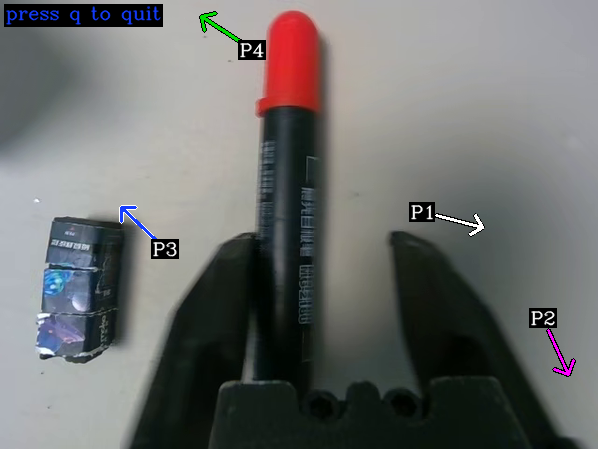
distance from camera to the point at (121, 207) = 12.4 centimeters
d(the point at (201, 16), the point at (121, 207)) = 7.1 centimeters
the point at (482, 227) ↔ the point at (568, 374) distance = 5.1 centimeters
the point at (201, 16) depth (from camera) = 12.6 centimeters
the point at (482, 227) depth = 11.6 centimeters
